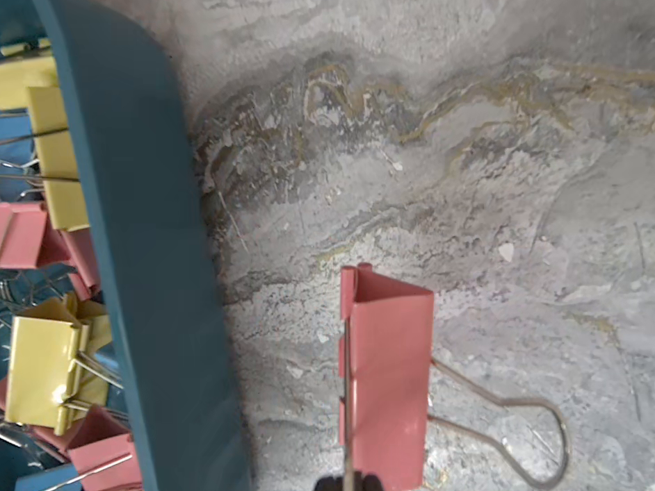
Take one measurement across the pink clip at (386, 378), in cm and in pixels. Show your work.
Physical size ~ 2.4 cm
Edge pixels: (343, 377), (428, 380)
Size in the image = sqrt((428 - 343)**2 + (380 - 377)**2) = 85 px
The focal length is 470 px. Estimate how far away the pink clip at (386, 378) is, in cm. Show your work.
Depth = focal length * physical size / size in the image = 470 * 2.4 / 85 = 13.3 cm
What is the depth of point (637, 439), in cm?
15.2
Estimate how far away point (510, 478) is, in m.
0.168
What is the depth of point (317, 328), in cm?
18.6
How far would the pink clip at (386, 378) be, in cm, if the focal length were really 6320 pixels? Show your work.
Depth = focal length * physical size / size in the image = 6320 * 2.4 / 85 = 178.4 cm
